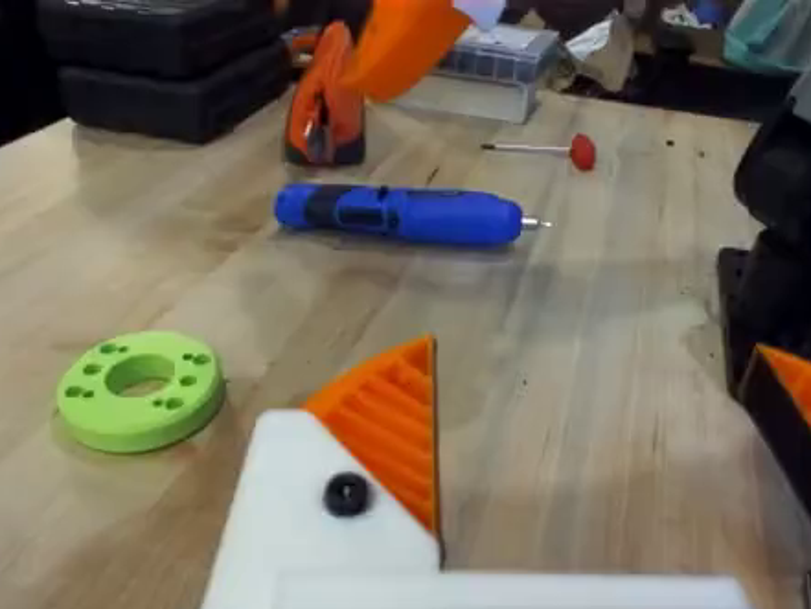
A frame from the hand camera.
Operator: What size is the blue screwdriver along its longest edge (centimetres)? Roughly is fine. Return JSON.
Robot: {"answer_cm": 20}
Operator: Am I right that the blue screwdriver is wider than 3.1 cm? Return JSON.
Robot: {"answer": true}
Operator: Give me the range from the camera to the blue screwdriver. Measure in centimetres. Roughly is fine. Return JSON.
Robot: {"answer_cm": 54}
